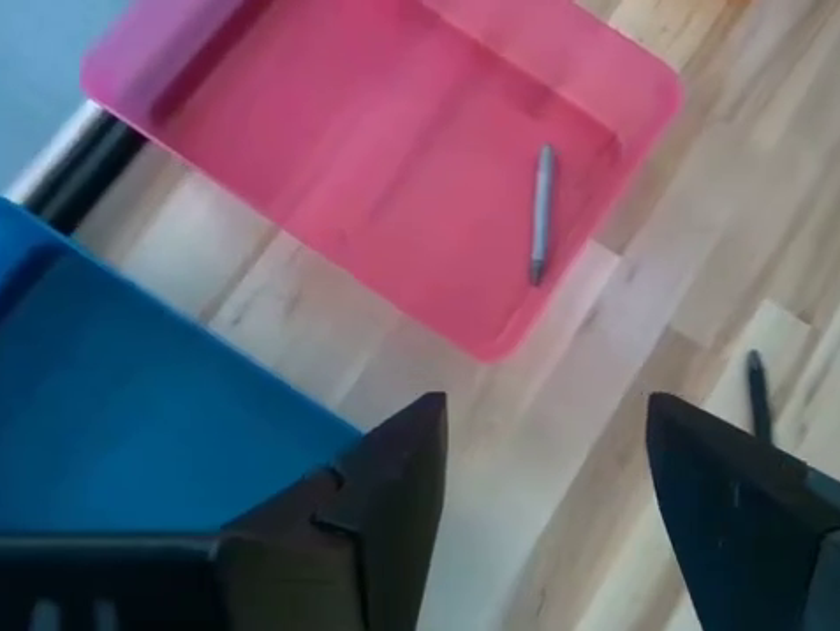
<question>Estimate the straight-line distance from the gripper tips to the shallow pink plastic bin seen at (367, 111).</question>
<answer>29.8cm.</answer>
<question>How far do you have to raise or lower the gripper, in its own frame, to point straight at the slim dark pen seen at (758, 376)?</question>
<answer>9.2cm down.</answer>
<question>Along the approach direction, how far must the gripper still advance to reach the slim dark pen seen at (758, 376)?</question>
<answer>21.6cm.</answer>
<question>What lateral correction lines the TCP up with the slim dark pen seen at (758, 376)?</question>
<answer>14.1cm right.</answer>
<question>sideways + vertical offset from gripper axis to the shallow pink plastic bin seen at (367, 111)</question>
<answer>9.7cm left and 5.8cm up.</answer>
